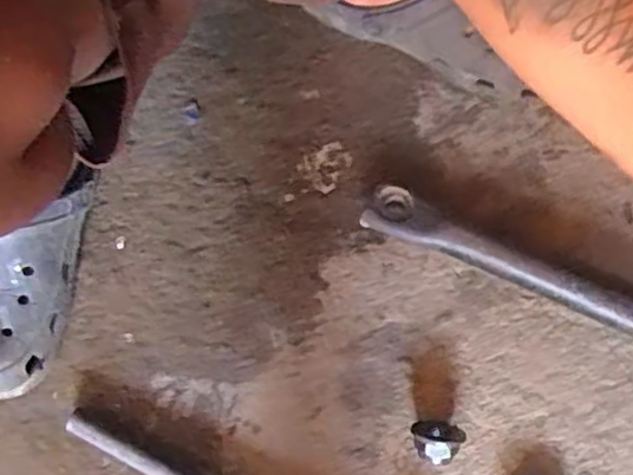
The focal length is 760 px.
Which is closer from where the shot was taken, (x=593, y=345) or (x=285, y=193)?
(x=593, y=345)

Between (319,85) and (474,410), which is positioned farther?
(319,85)

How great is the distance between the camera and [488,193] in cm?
63.8

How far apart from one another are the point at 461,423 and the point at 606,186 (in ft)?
0.794

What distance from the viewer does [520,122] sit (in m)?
0.667

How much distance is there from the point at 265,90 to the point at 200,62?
0.065 meters

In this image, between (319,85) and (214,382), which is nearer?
(214,382)

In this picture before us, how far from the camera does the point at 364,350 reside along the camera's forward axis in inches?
23.54

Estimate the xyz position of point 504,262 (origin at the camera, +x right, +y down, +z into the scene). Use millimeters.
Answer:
(145, 20, 582)

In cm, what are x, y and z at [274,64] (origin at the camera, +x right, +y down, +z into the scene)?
(-3.8, -15.5, 69.4)

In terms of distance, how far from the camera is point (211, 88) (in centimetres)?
69.1

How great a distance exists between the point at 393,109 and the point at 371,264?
14.7 centimetres

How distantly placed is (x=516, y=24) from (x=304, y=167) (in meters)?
0.342

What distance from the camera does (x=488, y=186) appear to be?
2.105 feet

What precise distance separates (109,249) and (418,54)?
0.311 metres

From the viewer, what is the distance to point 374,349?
23.56 inches

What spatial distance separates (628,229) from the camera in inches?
24.64

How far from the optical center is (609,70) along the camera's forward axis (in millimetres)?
303

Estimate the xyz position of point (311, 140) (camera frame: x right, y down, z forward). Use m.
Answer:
(-0.005, -0.085, 0.673)

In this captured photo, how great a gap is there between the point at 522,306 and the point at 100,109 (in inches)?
13.78

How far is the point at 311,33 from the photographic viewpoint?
70.0 cm
